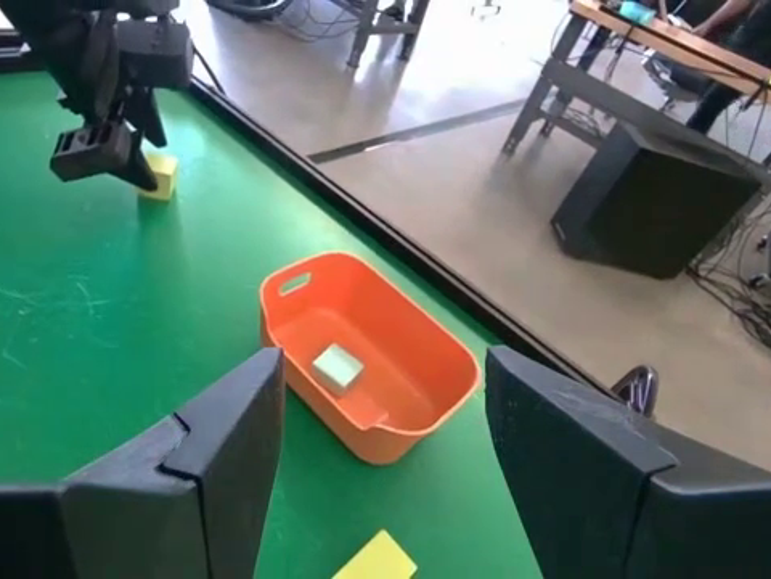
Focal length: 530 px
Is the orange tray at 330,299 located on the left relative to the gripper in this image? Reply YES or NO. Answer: YES.
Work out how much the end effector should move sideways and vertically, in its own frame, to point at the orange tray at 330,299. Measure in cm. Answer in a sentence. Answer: You'd move 2.6 centimetres left and 10.7 centimetres down.
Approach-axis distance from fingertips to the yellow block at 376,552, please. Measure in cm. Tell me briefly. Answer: Still 13.5 centimetres.
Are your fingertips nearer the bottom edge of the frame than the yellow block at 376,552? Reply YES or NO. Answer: NO.
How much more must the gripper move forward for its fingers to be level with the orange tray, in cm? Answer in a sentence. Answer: I'd say 30.7 centimetres.
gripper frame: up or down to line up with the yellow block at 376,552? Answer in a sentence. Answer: It's down in the gripper's frame.
